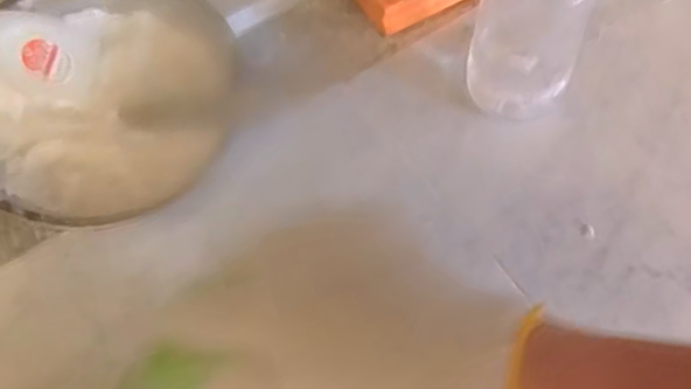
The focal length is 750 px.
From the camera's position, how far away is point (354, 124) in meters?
0.49

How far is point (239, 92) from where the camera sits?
501 millimetres

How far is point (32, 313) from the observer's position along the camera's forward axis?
0.44 meters

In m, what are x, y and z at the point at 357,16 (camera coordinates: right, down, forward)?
(0.010, -0.127, 0.547)

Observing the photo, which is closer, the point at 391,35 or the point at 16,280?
the point at 16,280

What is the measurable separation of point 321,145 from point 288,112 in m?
0.03

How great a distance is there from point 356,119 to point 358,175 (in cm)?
4.3

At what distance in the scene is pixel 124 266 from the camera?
44.8cm

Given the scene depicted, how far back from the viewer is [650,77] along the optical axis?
500 millimetres

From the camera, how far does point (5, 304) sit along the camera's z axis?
0.44 meters

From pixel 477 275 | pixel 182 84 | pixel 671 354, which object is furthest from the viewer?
pixel 182 84

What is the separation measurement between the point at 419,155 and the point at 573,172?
0.10 m

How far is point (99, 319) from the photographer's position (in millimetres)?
435

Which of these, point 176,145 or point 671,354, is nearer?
point 671,354

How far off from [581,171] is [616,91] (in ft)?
0.23

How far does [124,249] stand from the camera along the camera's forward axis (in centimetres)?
45.2

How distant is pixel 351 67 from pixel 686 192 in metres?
0.24

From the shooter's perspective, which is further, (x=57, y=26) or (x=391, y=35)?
(x=391, y=35)

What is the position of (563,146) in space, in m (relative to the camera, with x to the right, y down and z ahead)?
(0.141, -0.031, 0.474)

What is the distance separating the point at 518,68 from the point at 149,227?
24.3cm

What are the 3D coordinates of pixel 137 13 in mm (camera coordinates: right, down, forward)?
(-129, -113, 495)

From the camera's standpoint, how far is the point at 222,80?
49.7 centimetres

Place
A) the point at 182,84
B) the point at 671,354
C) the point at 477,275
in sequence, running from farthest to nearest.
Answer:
the point at 182,84 > the point at 477,275 > the point at 671,354
